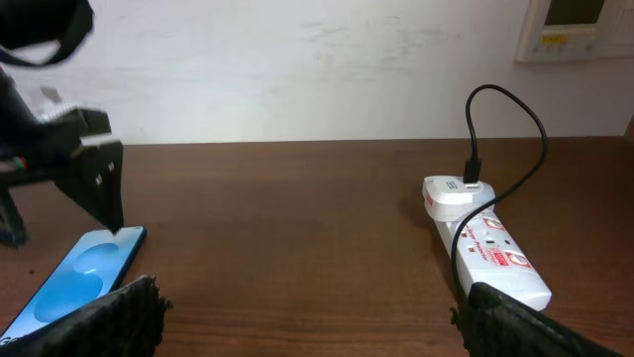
Tell me whether the phone at pixel [89, 274] is left or right of the end effector.
Answer:
left
Does the white adapter at pixel [491, 262] sit on the left-hand side of the gripper in this picture? (Y/N)
Answer:
N
fingertips to the white adapter at pixel [491, 262], forward component along the tool axis only in mm?
Answer:
167 mm
